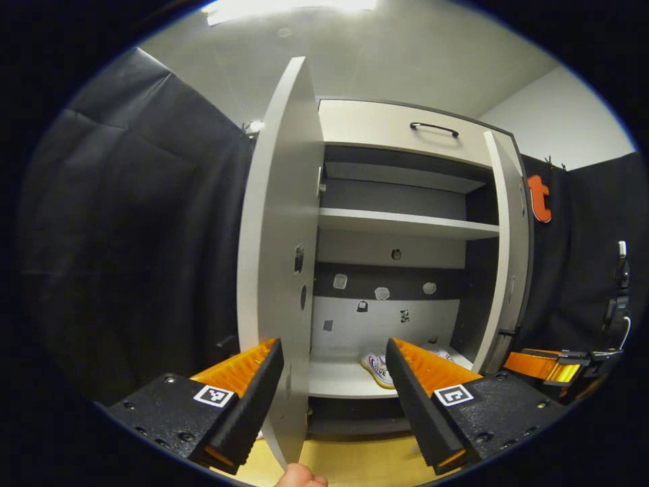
### What's the distance from my viewpoint to the white shoe at <376, 366>? I need it in millimeters. Return JSON.
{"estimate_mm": 455}

### In this picture, how far from the camera is the open shoe cabinet at <402, 223>? I need it in millimeters. Return JSON.
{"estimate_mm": 430}

### Could you work out the distance between the open shoe cabinet at <402, 223> and the white shoe at <376, 366>? I need it in millimeters. Return JSON.
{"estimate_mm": 406}

### Point <403, 284> further away than point <293, 89>? Return JSON.
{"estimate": true}

### For this image, determine the depth of point <470, 262>. I need it in millimeters. Return JSON.
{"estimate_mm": 586}

